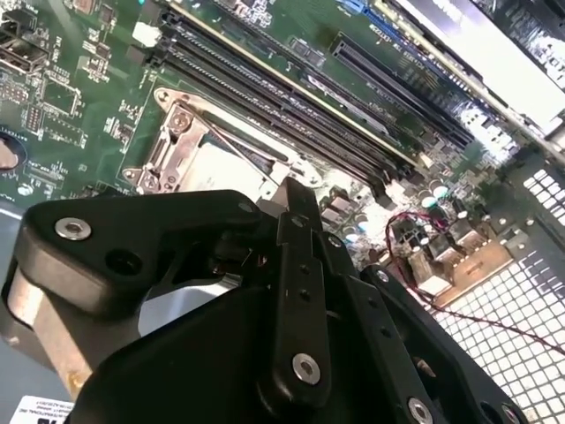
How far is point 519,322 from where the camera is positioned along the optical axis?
185mm

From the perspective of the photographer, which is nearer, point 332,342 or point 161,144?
point 332,342

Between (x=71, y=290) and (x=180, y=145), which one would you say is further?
(x=180, y=145)

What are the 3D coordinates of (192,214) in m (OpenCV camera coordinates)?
(-0.024, 0.001, 0.094)

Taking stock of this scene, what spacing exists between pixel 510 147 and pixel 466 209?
0.139ft

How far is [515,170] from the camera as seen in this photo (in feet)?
0.66

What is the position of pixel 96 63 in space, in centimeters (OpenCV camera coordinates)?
(-9.0, -7.2, 16.7)

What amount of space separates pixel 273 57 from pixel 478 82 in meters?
0.09

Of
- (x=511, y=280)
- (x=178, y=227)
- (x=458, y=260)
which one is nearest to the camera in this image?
(x=178, y=227)

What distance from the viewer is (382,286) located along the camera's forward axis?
0.11 m

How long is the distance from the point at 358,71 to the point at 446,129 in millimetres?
56

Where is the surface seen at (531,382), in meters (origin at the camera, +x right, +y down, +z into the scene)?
(0.122, 0.084, 0.169)

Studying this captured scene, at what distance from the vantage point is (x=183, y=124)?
0.596ft

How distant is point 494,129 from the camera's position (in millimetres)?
188

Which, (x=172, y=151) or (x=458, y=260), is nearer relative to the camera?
(x=172, y=151)

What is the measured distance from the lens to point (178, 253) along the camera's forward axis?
9.2 centimetres

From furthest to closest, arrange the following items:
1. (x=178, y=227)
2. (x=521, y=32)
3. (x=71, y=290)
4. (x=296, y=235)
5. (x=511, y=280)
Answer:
(x=511, y=280), (x=521, y=32), (x=296, y=235), (x=178, y=227), (x=71, y=290)

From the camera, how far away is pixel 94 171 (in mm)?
206

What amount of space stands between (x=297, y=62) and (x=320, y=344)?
0.14m

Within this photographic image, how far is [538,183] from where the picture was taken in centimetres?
18.7

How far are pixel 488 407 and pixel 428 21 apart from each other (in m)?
0.10

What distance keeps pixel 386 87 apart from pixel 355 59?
21mm

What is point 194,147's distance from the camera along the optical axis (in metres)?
0.19
